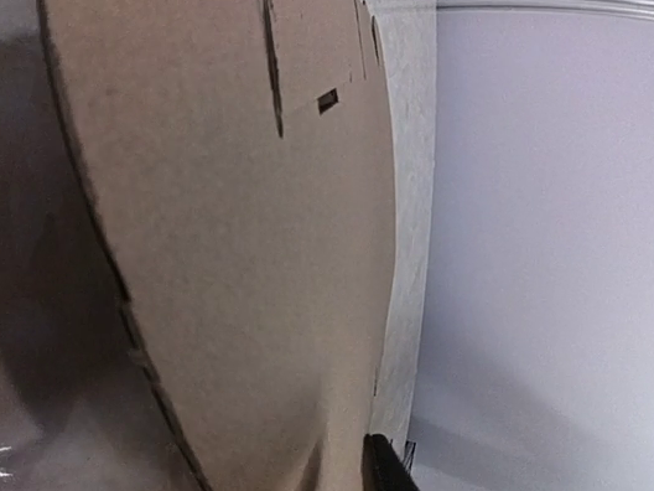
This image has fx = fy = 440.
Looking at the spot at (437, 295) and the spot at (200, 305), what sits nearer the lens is the spot at (200, 305).
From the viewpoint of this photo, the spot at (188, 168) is 126 millimeters away.
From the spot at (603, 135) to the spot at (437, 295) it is 356 millimeters.
